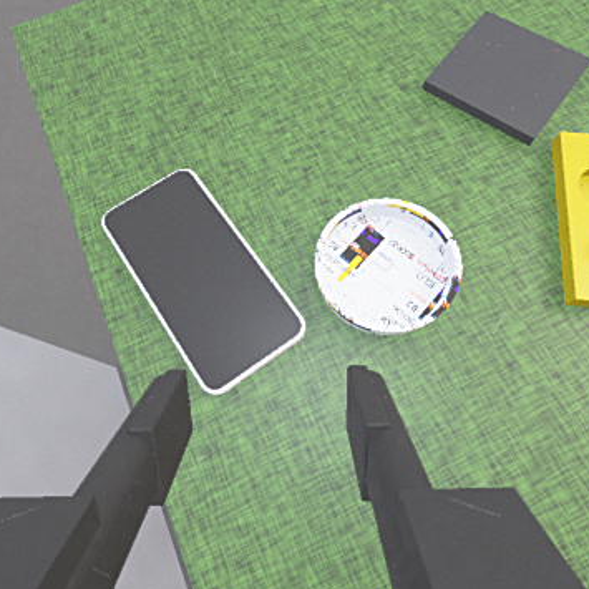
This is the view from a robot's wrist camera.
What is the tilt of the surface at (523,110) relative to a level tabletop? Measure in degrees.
0
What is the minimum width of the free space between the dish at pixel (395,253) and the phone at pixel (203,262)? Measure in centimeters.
1.7
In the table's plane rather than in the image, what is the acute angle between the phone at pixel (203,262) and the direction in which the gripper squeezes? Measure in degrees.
56
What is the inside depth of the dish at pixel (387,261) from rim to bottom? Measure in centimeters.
1.3
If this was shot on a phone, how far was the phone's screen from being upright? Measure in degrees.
70
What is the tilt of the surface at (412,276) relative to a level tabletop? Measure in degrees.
0
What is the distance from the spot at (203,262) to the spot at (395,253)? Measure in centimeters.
12.0
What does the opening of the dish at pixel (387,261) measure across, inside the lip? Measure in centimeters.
7.8
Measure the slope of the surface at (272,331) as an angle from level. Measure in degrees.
0
